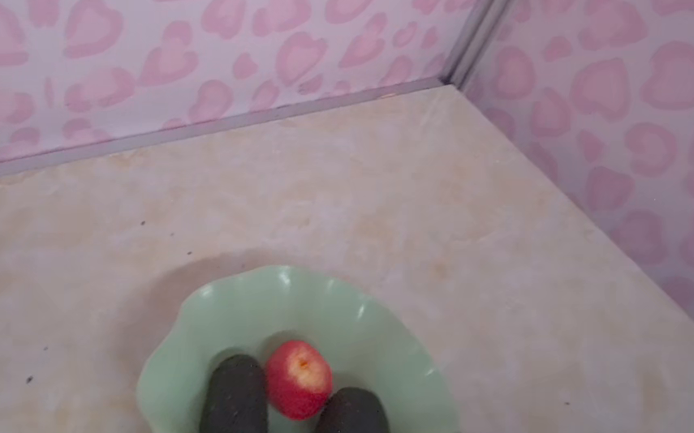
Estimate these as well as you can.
**Question:** distance the spot at (49, 313) and the spot at (543, 0)
[cm]
**Answer:** ~69.8cm

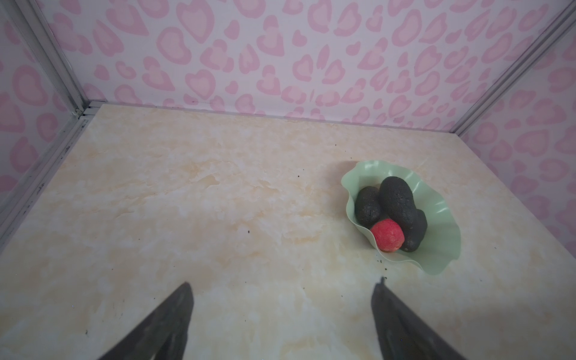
**Question:** distance the spot at (320, 71) and the spot at (415, 256)
[cm]
**Answer:** ~46.4cm

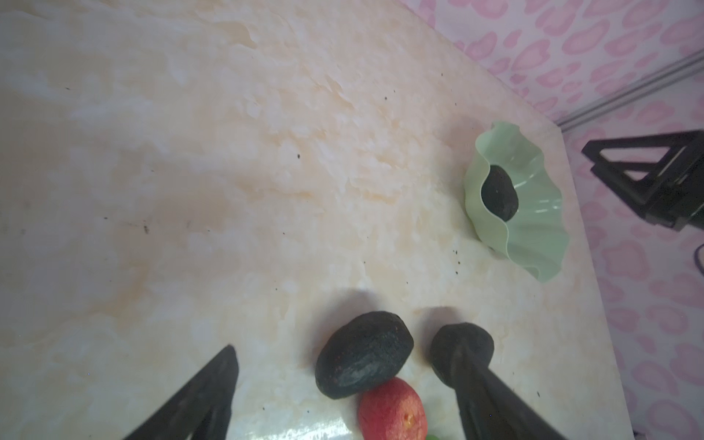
**Question:** distance the spot at (492, 309) and the spot at (447, 29)
[cm]
**Answer:** ~50.7cm

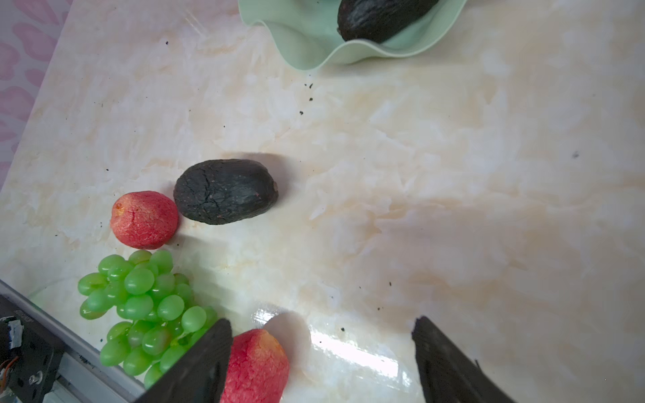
**Question:** distance the spot at (565, 221) and the spot at (491, 58)
[cm]
**Answer:** ~12.0cm

